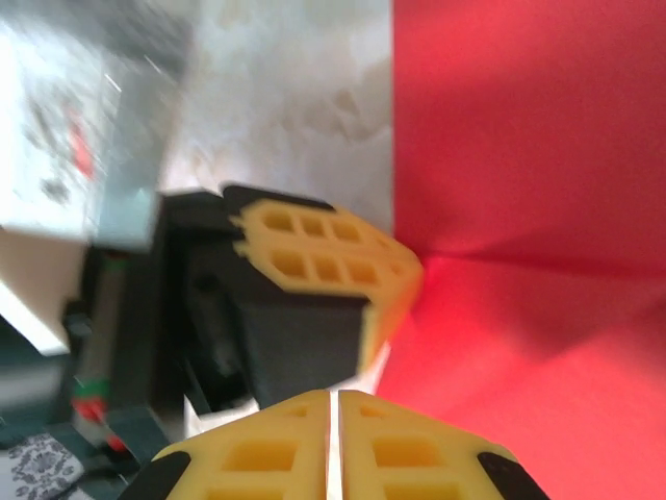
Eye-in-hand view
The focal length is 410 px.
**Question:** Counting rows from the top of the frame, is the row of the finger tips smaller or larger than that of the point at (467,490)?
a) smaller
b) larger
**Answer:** a

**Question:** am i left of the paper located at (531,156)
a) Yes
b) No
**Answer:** a

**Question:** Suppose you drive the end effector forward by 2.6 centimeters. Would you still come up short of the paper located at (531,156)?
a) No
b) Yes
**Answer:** b

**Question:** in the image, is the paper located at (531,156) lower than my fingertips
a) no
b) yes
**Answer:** a

